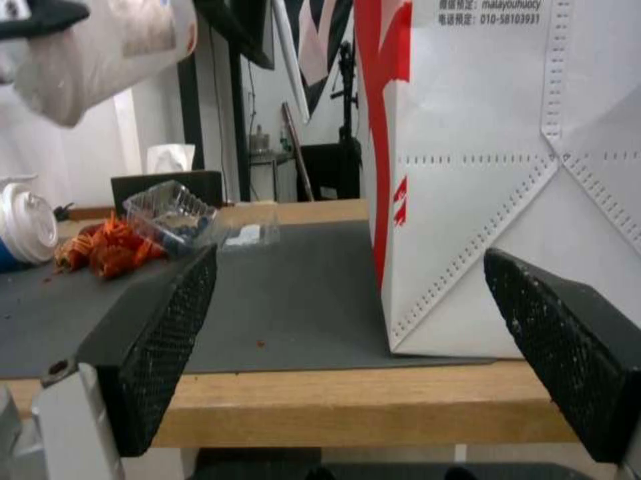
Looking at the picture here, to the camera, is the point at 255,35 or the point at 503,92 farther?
the point at 255,35

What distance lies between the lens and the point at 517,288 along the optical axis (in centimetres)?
9.8

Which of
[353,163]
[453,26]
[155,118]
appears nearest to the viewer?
[453,26]

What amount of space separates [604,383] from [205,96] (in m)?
1.187

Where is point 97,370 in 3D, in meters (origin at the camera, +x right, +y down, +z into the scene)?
(-0.047, 0.021, 0.068)

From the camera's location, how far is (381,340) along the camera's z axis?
24.9cm

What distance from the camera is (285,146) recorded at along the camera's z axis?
8.430 feet

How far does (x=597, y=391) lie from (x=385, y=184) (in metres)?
0.164

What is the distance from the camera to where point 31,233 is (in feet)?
1.470

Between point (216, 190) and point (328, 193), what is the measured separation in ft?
6.358

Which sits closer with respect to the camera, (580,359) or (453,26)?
(580,359)

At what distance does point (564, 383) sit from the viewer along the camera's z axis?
81 mm

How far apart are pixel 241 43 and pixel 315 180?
156.0cm

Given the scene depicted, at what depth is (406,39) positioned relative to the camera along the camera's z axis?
187 millimetres

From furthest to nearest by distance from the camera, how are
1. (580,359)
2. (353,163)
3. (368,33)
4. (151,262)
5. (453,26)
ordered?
(353,163) > (151,262) > (368,33) > (453,26) > (580,359)

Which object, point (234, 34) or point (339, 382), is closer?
point (339, 382)

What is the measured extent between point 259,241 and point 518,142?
0.350 m

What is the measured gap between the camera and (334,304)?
30.8 centimetres

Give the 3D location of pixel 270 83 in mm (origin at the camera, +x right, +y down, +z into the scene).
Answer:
(-396, -906, 2497)

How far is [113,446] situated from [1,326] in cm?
35.7

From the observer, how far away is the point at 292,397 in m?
0.199

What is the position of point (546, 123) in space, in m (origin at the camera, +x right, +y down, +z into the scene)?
(0.135, -0.052, 0.193)

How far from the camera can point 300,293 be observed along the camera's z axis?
33.8cm
